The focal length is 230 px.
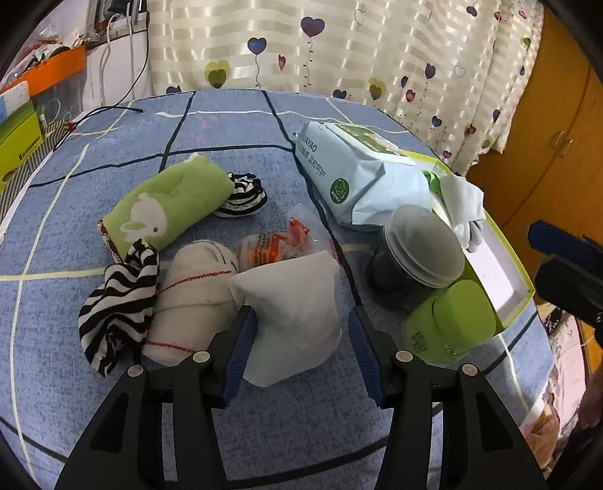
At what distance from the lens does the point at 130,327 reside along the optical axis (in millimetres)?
85

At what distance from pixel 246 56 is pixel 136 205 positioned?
1.568 feet

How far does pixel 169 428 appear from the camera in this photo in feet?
0.30

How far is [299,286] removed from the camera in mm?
108

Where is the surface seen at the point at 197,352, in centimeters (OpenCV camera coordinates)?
(-3.8, 3.7, 7.4)

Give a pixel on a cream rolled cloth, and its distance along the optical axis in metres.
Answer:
(192, 298), 0.104 metres

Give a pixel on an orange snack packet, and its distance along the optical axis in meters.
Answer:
(279,245), 0.151 meters

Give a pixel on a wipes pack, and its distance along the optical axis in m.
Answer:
(354, 177), 0.190 m

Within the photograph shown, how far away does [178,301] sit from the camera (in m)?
0.10

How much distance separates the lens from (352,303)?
0.559ft

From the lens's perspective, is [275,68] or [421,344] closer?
[421,344]

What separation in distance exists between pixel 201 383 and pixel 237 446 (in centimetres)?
7.7

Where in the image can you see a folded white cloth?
(294,313)

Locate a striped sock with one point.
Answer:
[117,302]

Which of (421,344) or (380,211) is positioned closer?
(421,344)

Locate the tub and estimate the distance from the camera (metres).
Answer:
(418, 256), 0.140 metres

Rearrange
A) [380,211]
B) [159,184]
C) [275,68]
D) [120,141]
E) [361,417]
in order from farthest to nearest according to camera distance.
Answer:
[275,68] → [120,141] → [380,211] → [159,184] → [361,417]

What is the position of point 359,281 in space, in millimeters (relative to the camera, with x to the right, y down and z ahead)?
(48, 23, 184)

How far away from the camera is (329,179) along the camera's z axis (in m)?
0.22

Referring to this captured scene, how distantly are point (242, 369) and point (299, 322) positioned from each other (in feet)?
0.11

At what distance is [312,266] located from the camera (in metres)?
0.11

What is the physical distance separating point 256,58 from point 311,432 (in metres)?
0.63

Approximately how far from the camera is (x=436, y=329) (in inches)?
4.90
